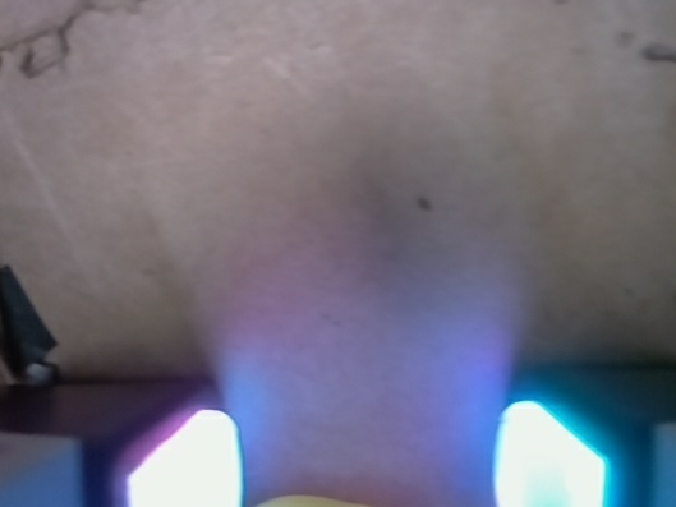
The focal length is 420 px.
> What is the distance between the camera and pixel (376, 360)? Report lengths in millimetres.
68 mm
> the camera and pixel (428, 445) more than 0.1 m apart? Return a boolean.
false
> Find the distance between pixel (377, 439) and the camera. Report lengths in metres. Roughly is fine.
0.07 m
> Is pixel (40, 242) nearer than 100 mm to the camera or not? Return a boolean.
true
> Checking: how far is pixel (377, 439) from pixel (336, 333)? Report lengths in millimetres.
20 mm
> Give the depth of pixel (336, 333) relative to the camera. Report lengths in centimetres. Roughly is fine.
7 cm
